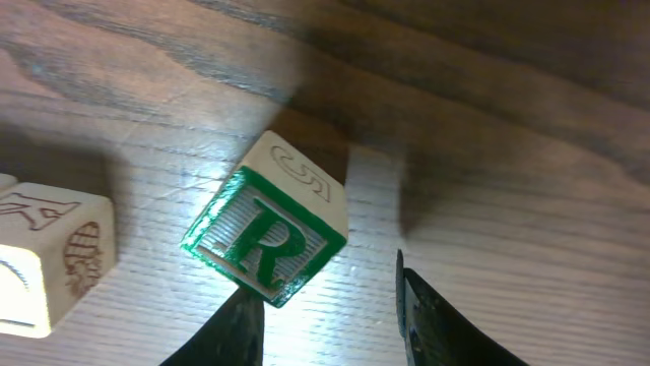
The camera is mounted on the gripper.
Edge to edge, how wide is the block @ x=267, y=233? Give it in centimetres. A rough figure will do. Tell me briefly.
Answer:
A grasp on the block @ x=267, y=233 requires a jaw opening of about 3 centimetres.
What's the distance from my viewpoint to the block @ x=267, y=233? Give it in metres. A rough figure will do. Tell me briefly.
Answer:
From where the picture was taken, the block @ x=267, y=233 is about 0.07 metres away.
